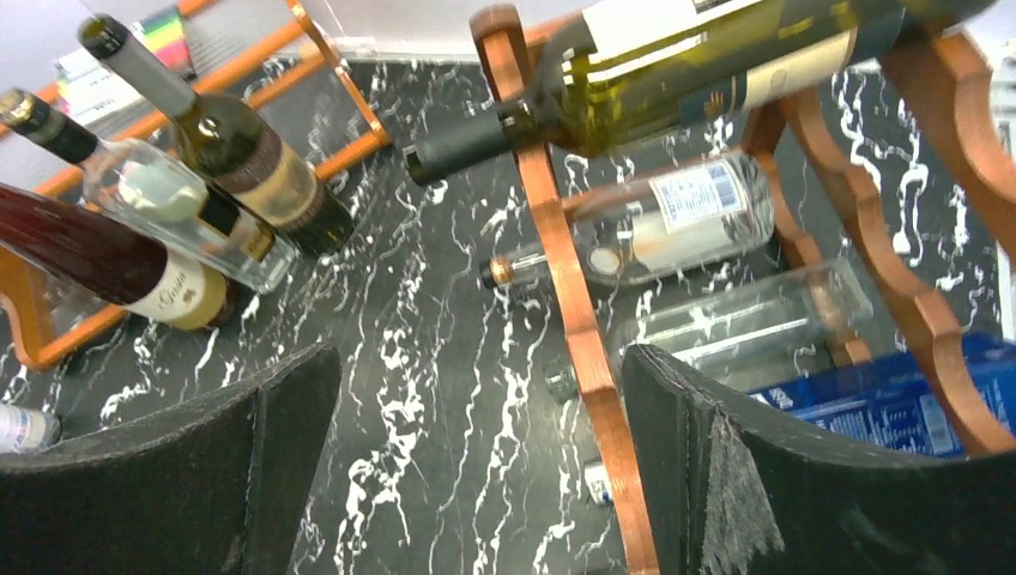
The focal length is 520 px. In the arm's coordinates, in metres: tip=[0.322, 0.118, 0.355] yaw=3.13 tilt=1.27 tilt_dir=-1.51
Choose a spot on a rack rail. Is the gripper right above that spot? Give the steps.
Rack rail: pixel (575, 312)
Going straight down, the gripper lands at: (585, 456)
Offset right in the image ≈ 0.019 m
Offset up in the image ≈ 0.046 m
Image right, in the arm's axes = (cos(yaw), sin(yaw)) = (cos(3.13), sin(3.13)) = (-1.000, 0.012)
Image up, in the arm's axes = (-sin(yaw), cos(yaw)) = (-0.012, -1.000)
Move = offset right · image right + offset up · image up = 0.019 · (-1.000, 0.012) + 0.046 · (-0.012, -1.000) = (-0.020, -0.046) m
Goal = tip + move = (0.322, 0.118) + (-0.020, -0.046) = (0.302, 0.072) m
Distance to move = √((-0.020)² + (-0.046)²) = 0.050 m
Lined up (within 0.02 m)? 0.050 ≥ 0.02, so no
